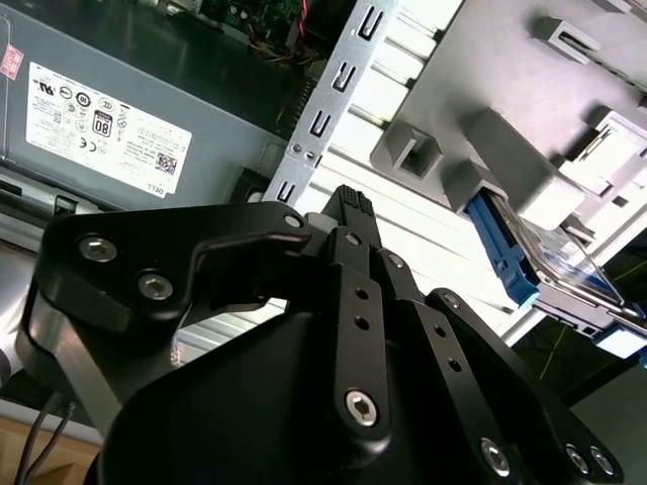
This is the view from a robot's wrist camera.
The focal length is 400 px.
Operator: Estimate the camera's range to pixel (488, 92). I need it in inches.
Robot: Around 12.7 inches.
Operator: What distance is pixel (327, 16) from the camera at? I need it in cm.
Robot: I'd say 16.5 centimetres.
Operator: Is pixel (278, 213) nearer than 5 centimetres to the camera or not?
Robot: No
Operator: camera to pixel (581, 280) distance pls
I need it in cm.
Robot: 26.6 centimetres.
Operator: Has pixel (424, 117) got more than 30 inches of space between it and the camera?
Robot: No
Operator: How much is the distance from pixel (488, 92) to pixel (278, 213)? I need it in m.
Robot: About 0.280 metres apart.
